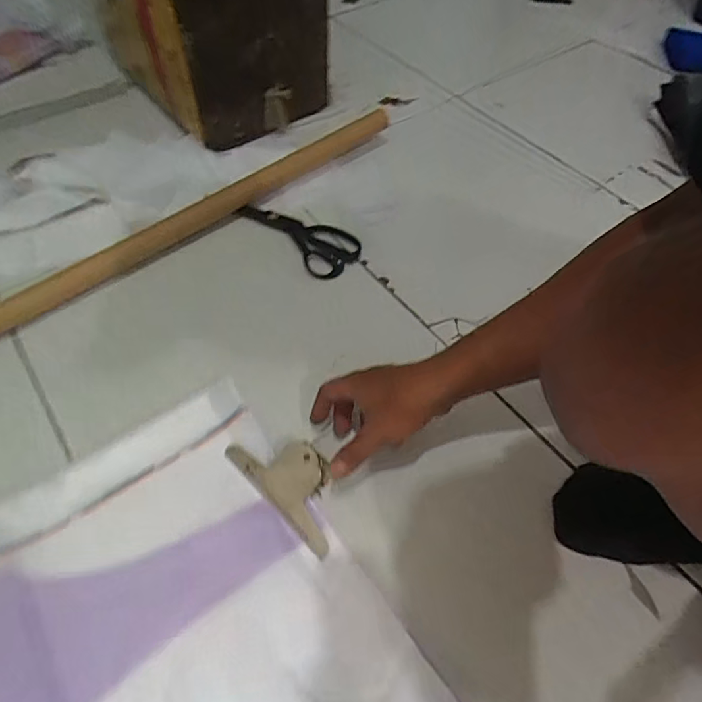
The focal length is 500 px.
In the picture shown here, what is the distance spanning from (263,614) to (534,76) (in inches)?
42.00

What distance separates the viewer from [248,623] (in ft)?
1.36

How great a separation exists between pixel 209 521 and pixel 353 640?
0.530 feet

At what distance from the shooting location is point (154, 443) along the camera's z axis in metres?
0.51

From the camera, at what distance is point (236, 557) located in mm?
451

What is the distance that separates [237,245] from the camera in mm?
663

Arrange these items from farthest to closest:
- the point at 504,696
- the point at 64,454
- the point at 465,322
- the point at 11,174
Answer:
the point at 11,174
the point at 465,322
the point at 64,454
the point at 504,696

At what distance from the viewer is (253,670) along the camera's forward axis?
0.40m

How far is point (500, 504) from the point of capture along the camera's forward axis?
49.7cm

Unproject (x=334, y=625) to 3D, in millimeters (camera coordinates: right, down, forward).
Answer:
(-13, 229, 419)

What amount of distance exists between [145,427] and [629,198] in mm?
760

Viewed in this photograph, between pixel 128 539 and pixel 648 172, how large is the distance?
0.88 m

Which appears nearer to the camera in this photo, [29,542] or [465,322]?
[29,542]

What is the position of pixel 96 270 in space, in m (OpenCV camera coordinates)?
(-0.308, -0.098, 0.609)

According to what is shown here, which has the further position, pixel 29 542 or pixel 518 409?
pixel 518 409

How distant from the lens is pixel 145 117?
0.78 meters

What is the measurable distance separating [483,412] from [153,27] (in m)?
0.61

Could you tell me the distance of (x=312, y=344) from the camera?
1.965 ft

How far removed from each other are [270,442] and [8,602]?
250mm

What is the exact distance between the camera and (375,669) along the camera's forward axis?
15.88 inches

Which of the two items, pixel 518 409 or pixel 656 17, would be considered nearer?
pixel 518 409

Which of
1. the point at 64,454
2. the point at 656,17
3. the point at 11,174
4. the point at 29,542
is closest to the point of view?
the point at 29,542

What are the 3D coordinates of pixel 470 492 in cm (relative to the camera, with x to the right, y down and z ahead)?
(11.9, 14.1, 50.3)
